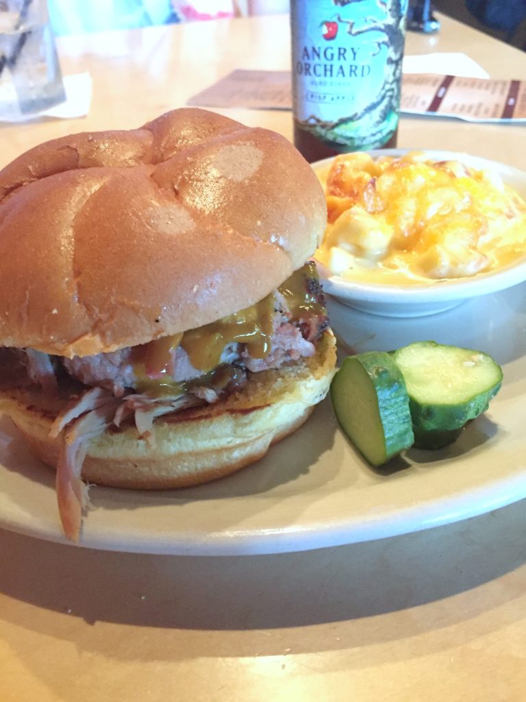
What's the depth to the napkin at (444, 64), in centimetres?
63.1 centimetres
